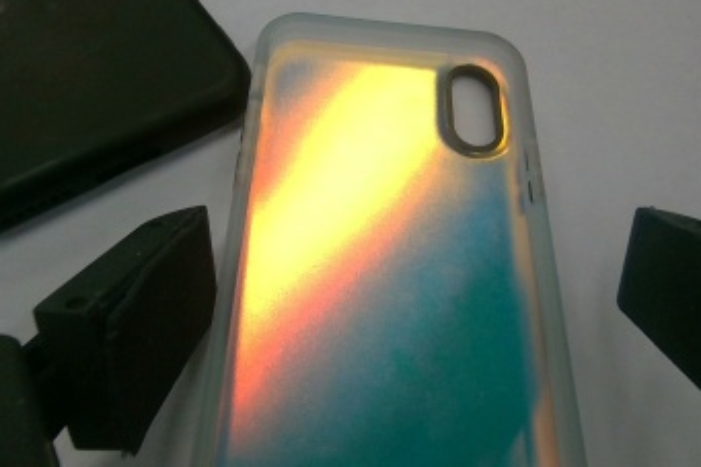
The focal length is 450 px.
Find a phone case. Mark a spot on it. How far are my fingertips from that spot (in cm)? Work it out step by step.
Where the fingertips would meet: at (410, 245), depth ≈ 11.2 cm
Phone case: at (387, 272), depth ≈ 10.4 cm
Ahead = object depth - fingertip depth = 10.4 - 11.2 = -0.8 cm
Right of the fingertips ≈ -0.6 cm
Down from the fingertips ≈ 0.6 cm
Distance = sqrt(ahead^2 + right^2 + down^2) = sqrt((-0.8)^2 + (-0.6)^2 + 0.6^2) = 1.2 cm
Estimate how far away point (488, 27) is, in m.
0.144
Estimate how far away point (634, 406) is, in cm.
10.0
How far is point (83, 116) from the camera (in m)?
0.101
